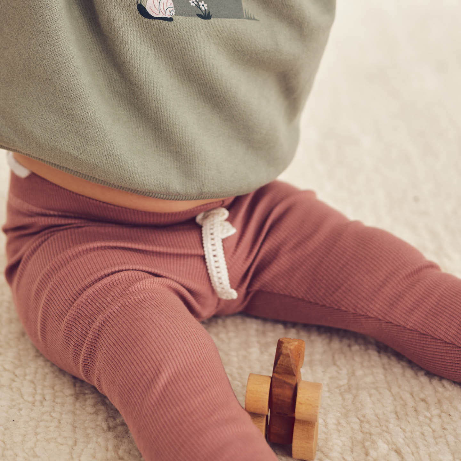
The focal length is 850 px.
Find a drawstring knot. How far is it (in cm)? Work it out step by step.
Pixel: (216, 248)
Edge pixels: (212, 209), (223, 298)
Apparent size = sqrt((223 - 212)**2 + (298 - 209)**2) = 90 px
Actual size ~ 6.5 cm
Distance from the camera = focal length * actual size / apparent size = 850 * 6.5 / 90 = 61.4 cm
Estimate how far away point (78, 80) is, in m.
0.55
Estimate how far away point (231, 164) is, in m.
0.60
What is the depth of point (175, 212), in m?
0.62
